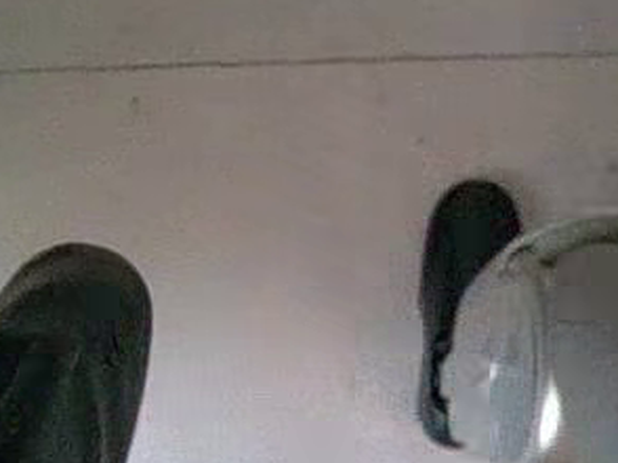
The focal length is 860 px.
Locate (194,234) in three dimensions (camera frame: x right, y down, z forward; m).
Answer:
(-0.083, 0.003, 0.633)

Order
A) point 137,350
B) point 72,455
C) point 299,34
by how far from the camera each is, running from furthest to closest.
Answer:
point 299,34 → point 137,350 → point 72,455

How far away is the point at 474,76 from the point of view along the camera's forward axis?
0.60 metres

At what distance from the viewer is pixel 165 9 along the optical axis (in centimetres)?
61.7

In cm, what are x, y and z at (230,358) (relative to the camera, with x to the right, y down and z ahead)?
(-5.8, 9.5, 63.8)

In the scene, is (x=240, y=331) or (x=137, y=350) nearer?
(x=137, y=350)

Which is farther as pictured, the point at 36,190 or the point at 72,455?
the point at 36,190

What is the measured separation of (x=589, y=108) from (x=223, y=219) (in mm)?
274

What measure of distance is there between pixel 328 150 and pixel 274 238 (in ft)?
0.25

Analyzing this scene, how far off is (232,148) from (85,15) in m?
0.14

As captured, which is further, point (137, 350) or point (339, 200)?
point (339, 200)

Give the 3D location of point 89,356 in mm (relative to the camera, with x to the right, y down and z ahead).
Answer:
(-20, 12, 80)

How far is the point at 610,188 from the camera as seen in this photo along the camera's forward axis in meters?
0.60

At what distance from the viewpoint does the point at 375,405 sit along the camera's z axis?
0.63 metres

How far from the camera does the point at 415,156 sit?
61.0cm

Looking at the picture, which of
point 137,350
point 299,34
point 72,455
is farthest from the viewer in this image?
point 299,34

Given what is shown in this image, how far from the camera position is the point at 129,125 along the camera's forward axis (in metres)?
0.63

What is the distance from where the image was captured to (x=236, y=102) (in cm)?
61.9

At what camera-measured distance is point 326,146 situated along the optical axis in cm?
61.5

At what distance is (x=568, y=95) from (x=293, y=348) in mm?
269

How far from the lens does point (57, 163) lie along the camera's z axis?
63.9 centimetres

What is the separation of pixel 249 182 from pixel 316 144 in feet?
0.18

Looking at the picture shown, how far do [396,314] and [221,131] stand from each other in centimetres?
18.3
